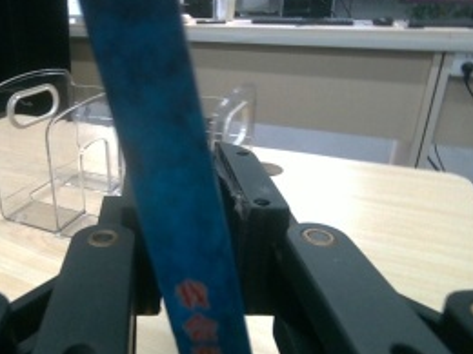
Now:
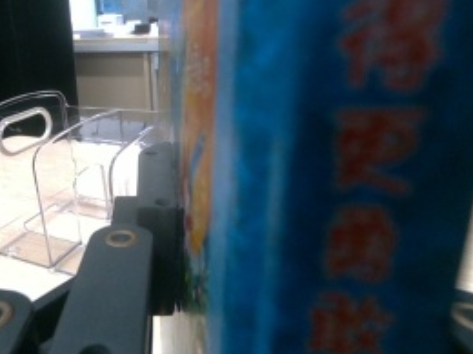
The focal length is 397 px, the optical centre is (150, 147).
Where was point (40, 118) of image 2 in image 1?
[47, 96]
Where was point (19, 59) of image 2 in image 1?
[14, 40]
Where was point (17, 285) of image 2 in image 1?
[26, 247]
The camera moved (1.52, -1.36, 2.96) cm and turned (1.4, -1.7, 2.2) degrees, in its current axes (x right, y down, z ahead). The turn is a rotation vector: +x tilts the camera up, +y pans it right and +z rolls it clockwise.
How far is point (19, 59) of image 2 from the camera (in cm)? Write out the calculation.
Same point in image 1: (14, 40)
Lens distortion: small
Corrected for the turn = (14, 40) rotated by (-1.4, 1.7, -2.2) degrees = (24, 56)
Shift in x = 24 - 19 = 5 px, too small to triangulate
Depth by eye ~ 163.5 cm
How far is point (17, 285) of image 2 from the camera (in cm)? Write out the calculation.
Same point in image 1: (26, 247)
Lens distortion: small
Corrected for the turn = (26, 247) rotated by (-1.4, 1.7, -2.2) degrees = (42, 261)
Shift in x = 42 - 17 = 25 px
Pixels from centre = 42 - 150 = -108 px
Depth = (focal length * move right - pixels from centre * move ahead) / shift = (397 * 1.52 - (-108) * 2.96) / 25 = (603.44 - (-319.68)) / 25 = 923.12 / 25 = 36.9 cm
